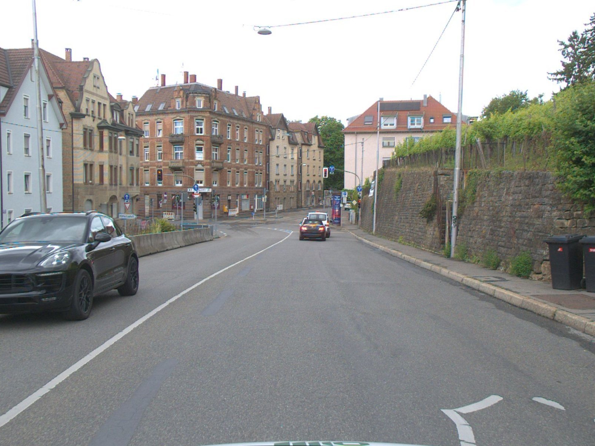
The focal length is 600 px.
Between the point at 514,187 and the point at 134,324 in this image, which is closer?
the point at 134,324

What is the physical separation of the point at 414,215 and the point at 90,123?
1551 inches

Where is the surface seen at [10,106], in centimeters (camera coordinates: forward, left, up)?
(4452, 2139, 828)

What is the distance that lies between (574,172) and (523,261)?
297cm

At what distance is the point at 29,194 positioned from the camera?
4745cm

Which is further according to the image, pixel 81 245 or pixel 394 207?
pixel 394 207

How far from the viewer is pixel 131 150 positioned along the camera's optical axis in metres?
69.7

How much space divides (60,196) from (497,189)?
145 feet

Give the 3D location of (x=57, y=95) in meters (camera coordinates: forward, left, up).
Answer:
(50.88, 20.45, 10.38)

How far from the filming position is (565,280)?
12.1 m

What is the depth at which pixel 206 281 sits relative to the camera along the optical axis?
13820 millimetres

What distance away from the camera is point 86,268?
910 centimetres

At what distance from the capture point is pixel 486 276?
49.2 ft

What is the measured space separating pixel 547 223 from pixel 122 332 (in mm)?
10385

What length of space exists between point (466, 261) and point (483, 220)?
1360 millimetres

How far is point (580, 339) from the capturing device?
8499 mm

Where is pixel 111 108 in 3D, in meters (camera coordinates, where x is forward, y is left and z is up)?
(64.19, 19.98, 11.71)

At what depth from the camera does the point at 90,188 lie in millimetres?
59204

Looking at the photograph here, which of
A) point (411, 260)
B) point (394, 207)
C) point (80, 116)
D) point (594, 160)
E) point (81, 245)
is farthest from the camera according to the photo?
point (80, 116)

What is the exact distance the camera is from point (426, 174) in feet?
98.5

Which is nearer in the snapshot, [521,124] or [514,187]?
[514,187]

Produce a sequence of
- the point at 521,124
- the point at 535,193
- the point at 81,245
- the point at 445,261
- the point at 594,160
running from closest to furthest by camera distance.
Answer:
the point at 81,245
the point at 594,160
the point at 535,193
the point at 445,261
the point at 521,124

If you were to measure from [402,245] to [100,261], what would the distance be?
20.7 m
